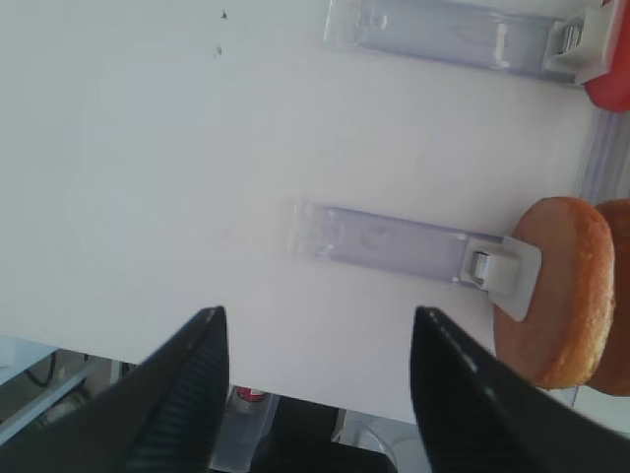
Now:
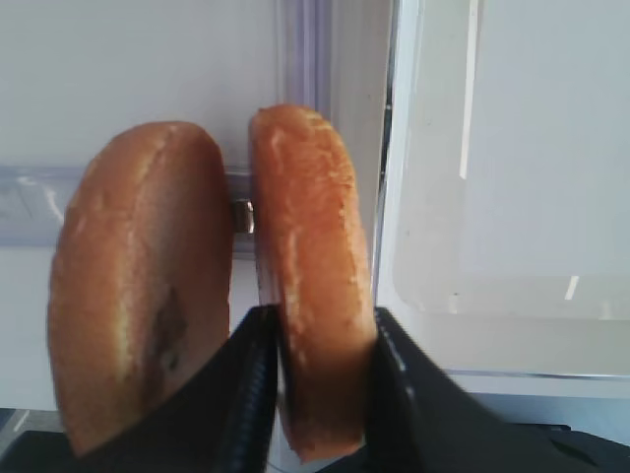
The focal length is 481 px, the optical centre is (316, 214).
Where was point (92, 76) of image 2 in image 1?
[465, 173]
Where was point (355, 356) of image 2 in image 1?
moved
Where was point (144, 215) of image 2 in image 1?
[607, 229]
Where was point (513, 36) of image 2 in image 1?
out of view
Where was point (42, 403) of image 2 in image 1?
[327, 397]
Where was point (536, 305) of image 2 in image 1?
out of view
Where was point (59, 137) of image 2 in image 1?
[430, 204]
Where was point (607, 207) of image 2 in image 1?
out of view
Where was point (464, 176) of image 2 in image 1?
out of view
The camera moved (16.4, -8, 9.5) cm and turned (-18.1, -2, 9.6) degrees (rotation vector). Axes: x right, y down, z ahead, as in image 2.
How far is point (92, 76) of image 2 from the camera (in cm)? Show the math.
Same point in image 1: (465, 173)
Lens distortion: small
Without the rotation = (465, 173) rotated by (18.1, 2, -9.6) degrees = (475, -20)
Disparity in x = 475 - 92 = 383 px
Pixels from centre = 475 - 316 = 159 px
Depth = (focal length * move right - pixels from centre * move ahead) / disparity = (481 * 16.4 - 159 * 9.5) / 383 = (7888.4 - 1510.5) / 383 = 6377.9 / 383 = 16.7 cm
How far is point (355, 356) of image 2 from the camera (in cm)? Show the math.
Same point in image 1: it moved, so can't triangulate
Depth: about 9.3 cm
